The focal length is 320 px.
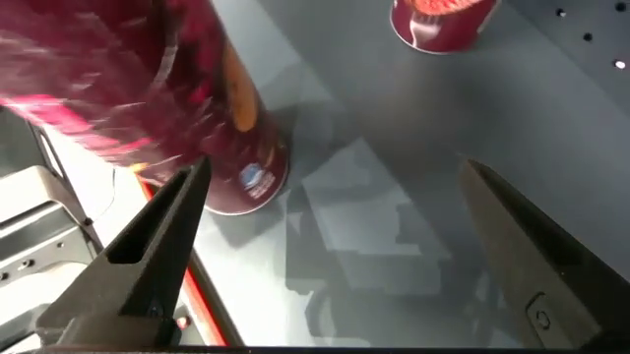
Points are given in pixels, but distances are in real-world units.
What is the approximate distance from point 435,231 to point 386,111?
0.09m

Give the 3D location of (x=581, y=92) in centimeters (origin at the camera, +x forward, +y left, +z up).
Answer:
(21.9, -18.4, 5.6)

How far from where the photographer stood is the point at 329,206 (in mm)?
213

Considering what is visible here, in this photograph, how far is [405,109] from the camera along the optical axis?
0.23 metres

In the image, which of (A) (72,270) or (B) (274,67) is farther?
(A) (72,270)

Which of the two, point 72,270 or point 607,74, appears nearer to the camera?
point 607,74

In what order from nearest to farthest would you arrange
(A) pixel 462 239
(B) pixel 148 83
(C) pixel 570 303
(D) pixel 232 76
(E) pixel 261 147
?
(C) pixel 570 303 < (B) pixel 148 83 < (D) pixel 232 76 < (E) pixel 261 147 < (A) pixel 462 239

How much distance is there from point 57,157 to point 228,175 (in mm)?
384

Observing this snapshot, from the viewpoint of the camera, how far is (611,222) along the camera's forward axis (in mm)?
198

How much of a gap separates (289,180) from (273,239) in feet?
0.13

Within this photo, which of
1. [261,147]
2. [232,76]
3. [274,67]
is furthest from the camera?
[274,67]

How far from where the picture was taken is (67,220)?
379 mm

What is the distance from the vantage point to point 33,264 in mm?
356

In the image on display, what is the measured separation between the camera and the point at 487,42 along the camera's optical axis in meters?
0.23

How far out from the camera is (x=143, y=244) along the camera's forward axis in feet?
0.27

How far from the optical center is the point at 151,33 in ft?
0.27

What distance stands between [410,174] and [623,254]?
0.13 meters

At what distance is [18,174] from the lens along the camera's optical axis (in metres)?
0.37

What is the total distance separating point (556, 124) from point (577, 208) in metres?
0.06

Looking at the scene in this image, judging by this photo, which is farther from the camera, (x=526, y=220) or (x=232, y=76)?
(x=232, y=76)

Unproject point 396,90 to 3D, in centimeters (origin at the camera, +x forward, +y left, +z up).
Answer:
(23.1, -6.0, 6.0)

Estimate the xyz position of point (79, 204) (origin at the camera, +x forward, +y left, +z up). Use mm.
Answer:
(393, 286, -35)

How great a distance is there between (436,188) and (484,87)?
0.08 meters
